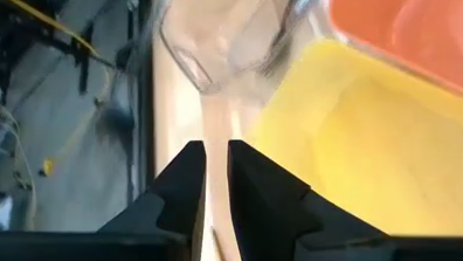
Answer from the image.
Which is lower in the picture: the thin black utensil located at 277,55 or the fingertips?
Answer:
The fingertips
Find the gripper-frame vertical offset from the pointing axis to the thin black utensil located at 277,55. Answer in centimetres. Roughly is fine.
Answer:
Down by 6 cm
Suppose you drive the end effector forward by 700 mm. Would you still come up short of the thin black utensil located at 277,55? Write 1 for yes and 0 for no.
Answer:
0
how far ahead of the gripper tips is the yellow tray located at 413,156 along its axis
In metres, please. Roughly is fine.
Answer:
0.16 m
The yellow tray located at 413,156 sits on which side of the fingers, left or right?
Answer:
Right
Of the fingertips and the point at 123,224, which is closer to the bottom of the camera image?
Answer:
The point at 123,224
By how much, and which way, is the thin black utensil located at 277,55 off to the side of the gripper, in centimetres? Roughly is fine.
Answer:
Right by 10 cm
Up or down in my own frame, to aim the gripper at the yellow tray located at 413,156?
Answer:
Down
